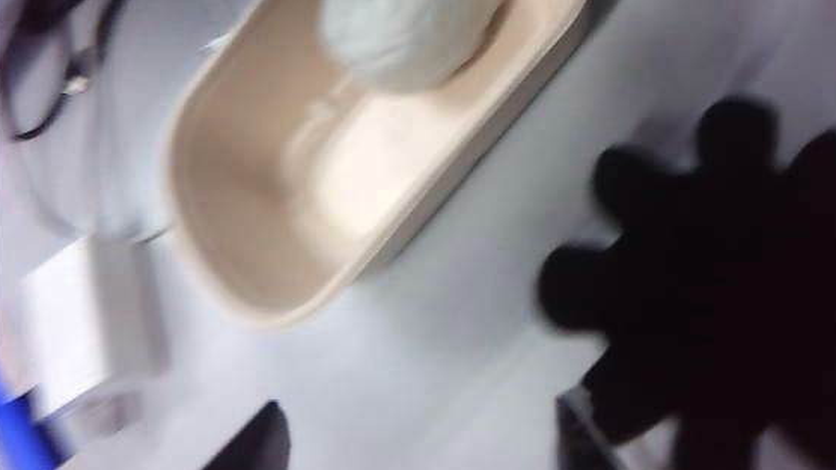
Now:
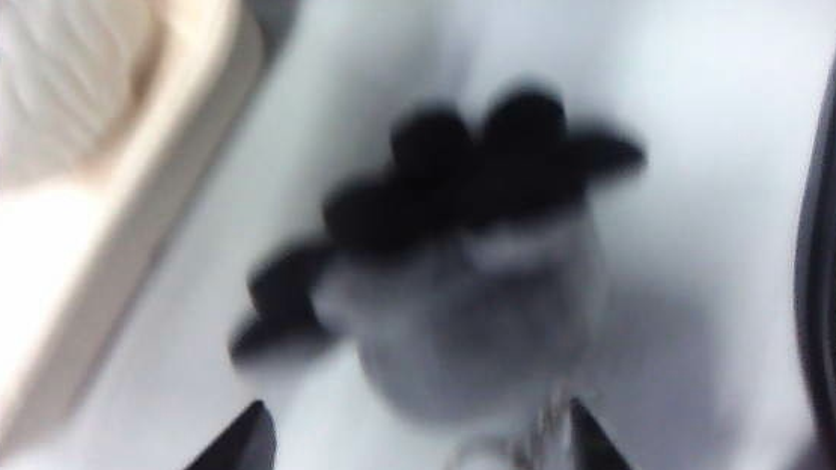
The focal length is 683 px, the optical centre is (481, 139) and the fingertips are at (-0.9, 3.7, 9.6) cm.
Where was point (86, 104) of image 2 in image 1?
[458, 42]
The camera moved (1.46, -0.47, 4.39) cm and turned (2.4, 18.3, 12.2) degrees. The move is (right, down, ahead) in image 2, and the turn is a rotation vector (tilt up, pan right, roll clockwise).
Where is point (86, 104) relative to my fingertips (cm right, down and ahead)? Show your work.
Same point in image 1: (458, 42)
Lens distortion: small
Without the rotation = (458, 42) rotated by (-2.4, -18.3, -12.2) degrees = (213, 97)
Disparity in x = 213 - 86 = 127 px
Pixels from centre = 213 - 481 = -268 px
Depth = (focal length * move right - pixels from centre * move ahead) / disparity = (683 * 1.46 - (-268) * 4.39) / 127 = (997.18 - (-1176.52)) / 127 = 2173.7 / 127 = 17.1 cm
Right of the camera = (x - centre x) * depth / focal length = (86 - 481) * 17.1 / 683 = -9.9 cm
Down from the camera = (y - centre y) * depth / focal length = (104 - 139) * 17.1 / 683 = -0.9 cm
Offset = (right, down, depth) - fingertips = (-9.9, -0.9, 17.1) - (-0.9, 3.7, 9.6) = (-9.0, -4.6, 7.5) cm
Between the fingers? no
